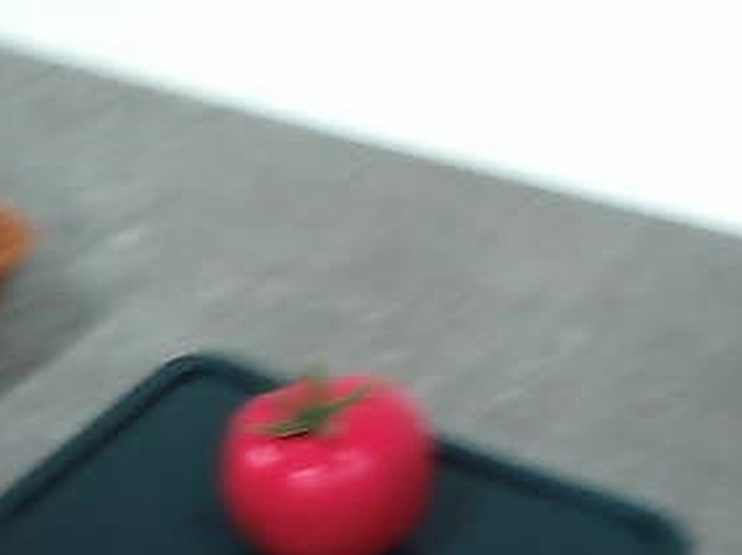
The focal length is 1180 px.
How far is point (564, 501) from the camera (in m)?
0.52
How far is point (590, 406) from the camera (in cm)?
58.2
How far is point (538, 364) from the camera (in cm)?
60.8
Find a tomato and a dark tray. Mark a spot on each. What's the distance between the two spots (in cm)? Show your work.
Tomato: at (327, 458), depth ≈ 44.1 cm
Dark tray: at (117, 530), depth ≈ 49.0 cm
Gap in the image plane ≈ 9.6 cm
Depth gap = 49.0 - 44.1 = 4.9 cm
Total distance = √(gap in the image plane² + depth gap²) = √(9.6² + 4.9²) = 10.8 cm
